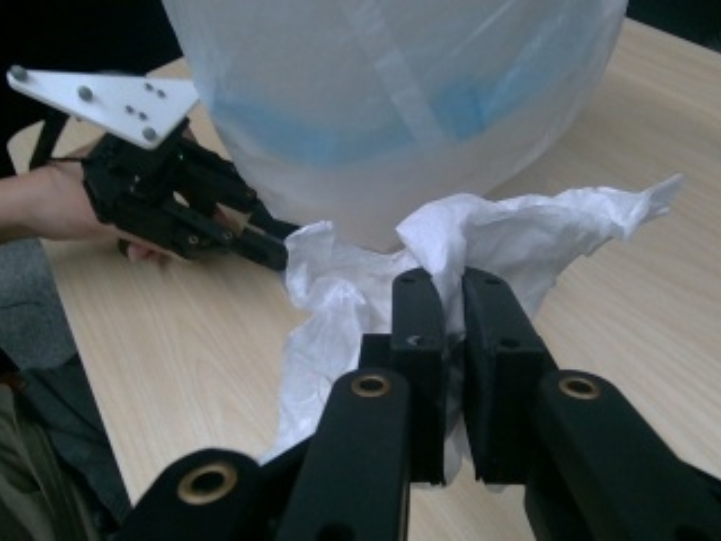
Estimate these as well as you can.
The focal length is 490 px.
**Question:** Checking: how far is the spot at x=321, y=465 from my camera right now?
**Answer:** Its depth is about 56 millimetres.

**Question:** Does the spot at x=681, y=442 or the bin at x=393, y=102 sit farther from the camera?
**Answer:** That would be the spot at x=681, y=442.

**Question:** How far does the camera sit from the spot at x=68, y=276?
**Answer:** Its depth is about 408 millimetres.

